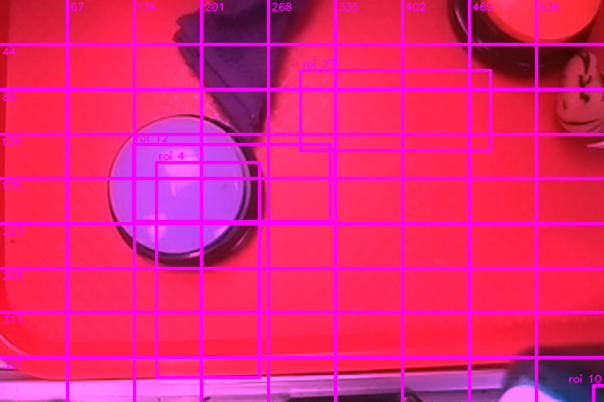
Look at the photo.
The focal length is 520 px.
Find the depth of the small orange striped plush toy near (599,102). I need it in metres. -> 0.270
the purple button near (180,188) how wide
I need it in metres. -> 0.078
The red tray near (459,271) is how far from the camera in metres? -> 0.296
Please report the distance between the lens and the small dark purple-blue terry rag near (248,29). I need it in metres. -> 0.286
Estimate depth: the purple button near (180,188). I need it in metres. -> 0.267
